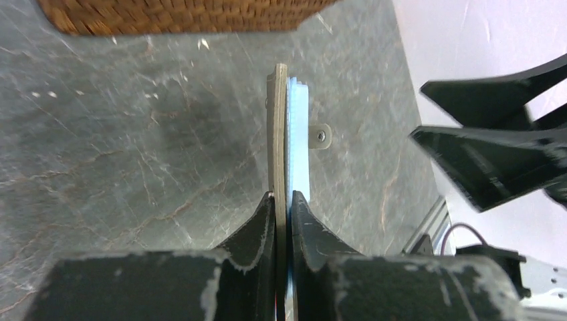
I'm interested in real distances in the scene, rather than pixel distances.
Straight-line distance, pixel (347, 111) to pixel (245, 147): 210 millimetres.
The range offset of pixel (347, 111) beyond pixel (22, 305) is 280 millimetres.
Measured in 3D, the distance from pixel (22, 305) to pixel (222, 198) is 131 millimetres.
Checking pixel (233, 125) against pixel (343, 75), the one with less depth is pixel (233, 125).
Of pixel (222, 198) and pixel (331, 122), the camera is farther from pixel (331, 122).
